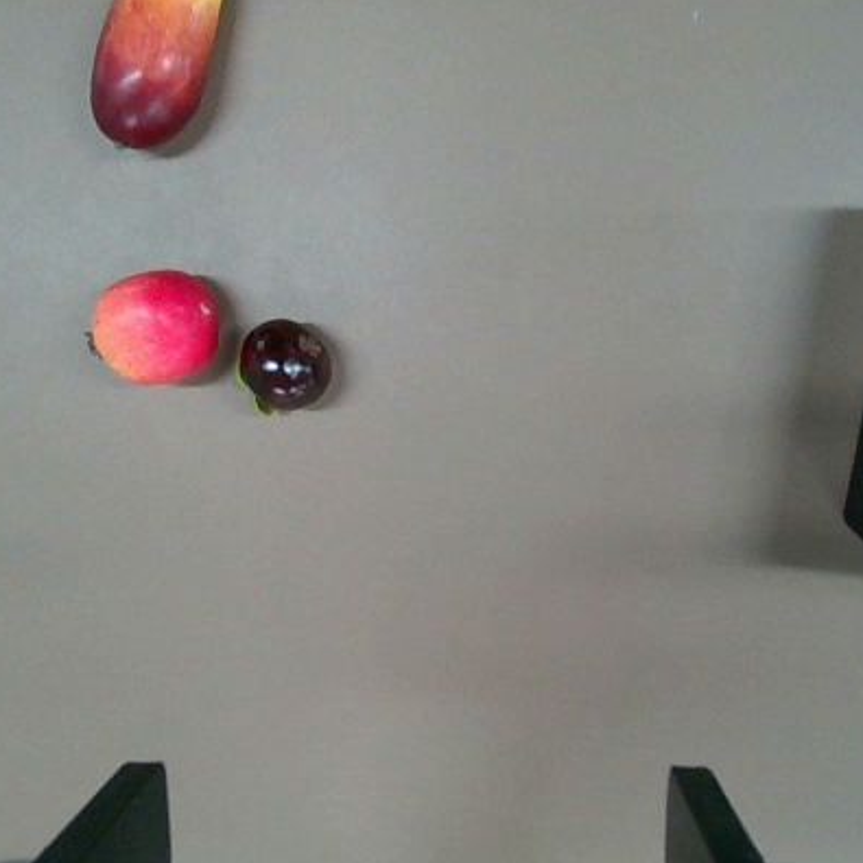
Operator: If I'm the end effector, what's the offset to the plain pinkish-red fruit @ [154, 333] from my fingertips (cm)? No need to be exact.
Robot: left: 19, then up: 13, then forward: 38
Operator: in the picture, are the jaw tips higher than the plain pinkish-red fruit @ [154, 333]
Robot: no
